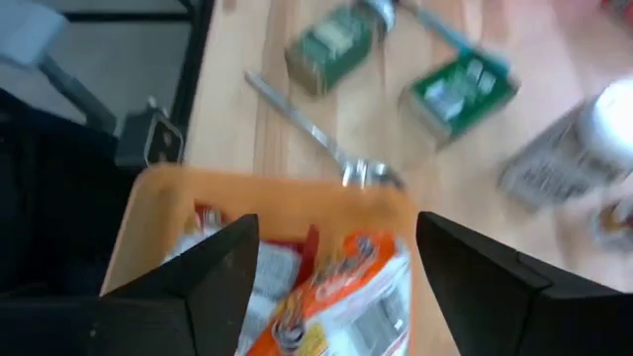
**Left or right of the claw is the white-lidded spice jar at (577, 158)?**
right

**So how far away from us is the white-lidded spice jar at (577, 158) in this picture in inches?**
7.6

